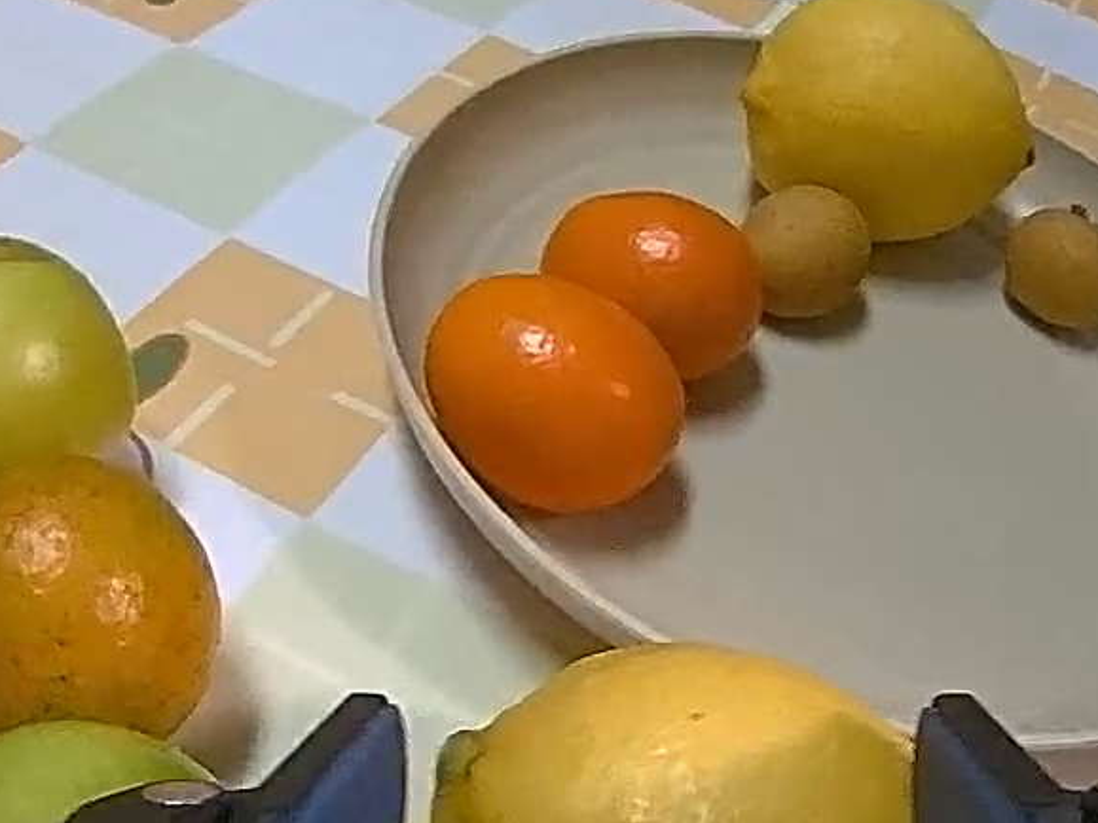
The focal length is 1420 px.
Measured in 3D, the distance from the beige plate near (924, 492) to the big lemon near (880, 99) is 0.08 m.
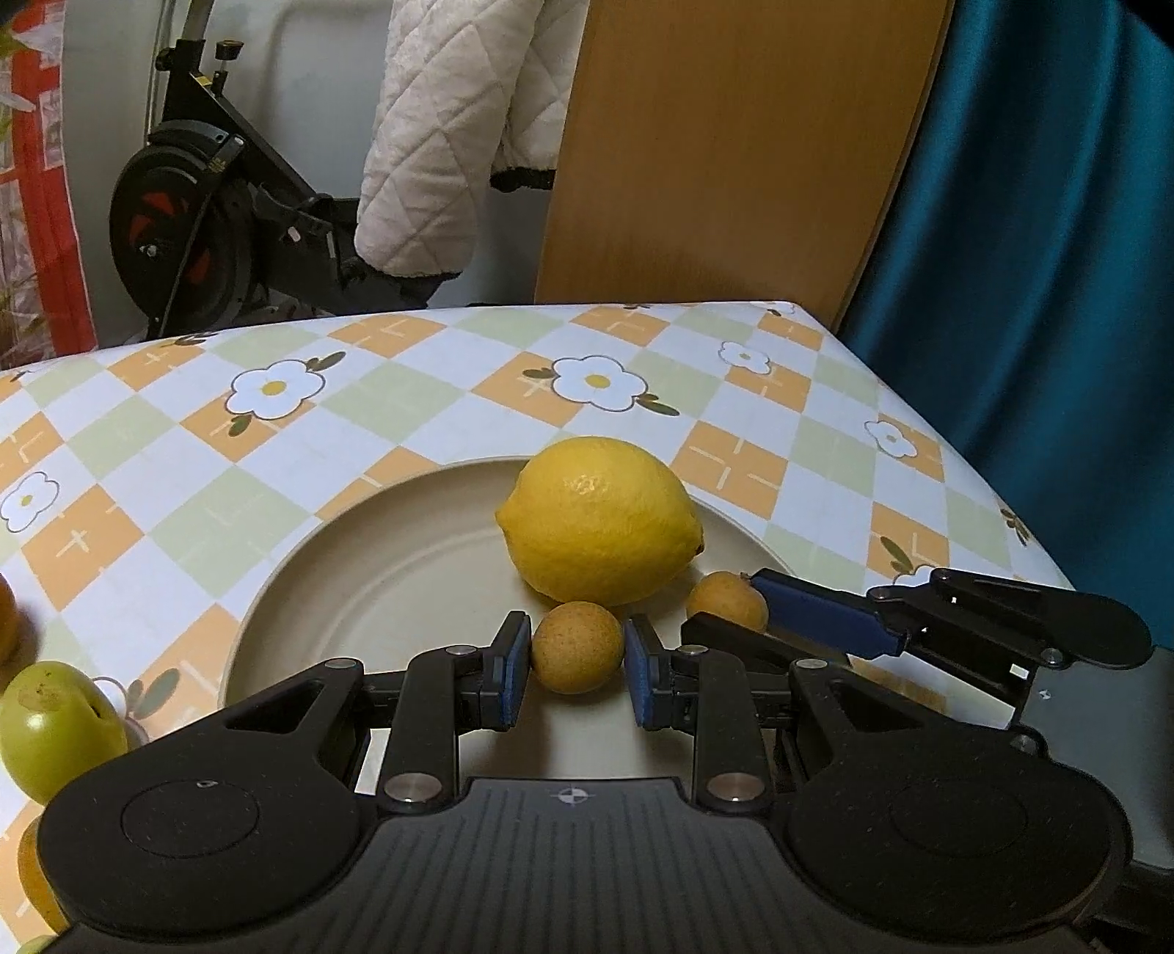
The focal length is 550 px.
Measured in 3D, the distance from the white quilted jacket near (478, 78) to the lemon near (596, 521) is 0.57 m.
